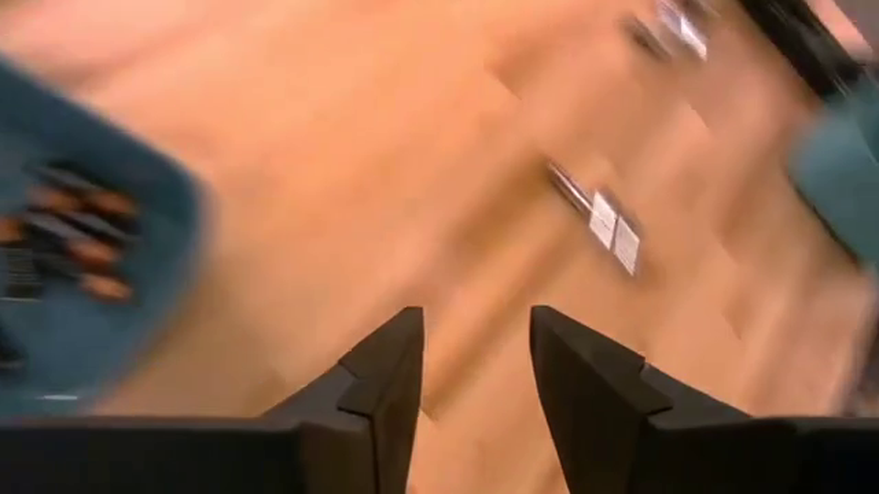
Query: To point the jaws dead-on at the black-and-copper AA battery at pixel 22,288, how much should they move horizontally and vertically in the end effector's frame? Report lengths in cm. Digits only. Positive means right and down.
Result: (-23.9, 4.6)
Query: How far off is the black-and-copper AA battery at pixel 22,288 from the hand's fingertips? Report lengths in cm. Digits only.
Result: 27.1
